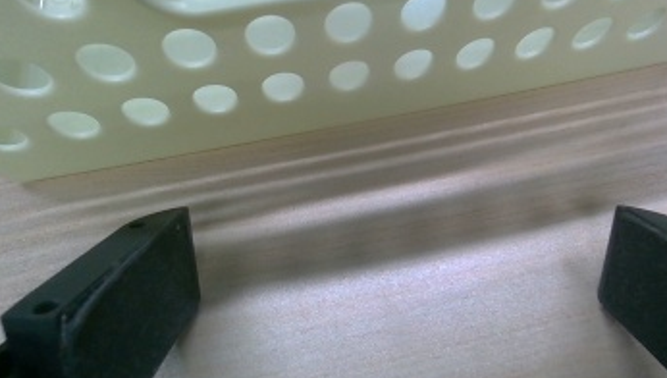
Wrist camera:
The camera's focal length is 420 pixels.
the basket wall seen at 334,58 distance from lens: 8.9 centimetres
the surface at 108,64 depth from viewpoint: 8.0 centimetres
the surface at 147,257/the surface at 586,124 closer to camera: The surface at 147,257
nearer of the surface at 130,8 and the surface at 421,83: The surface at 130,8
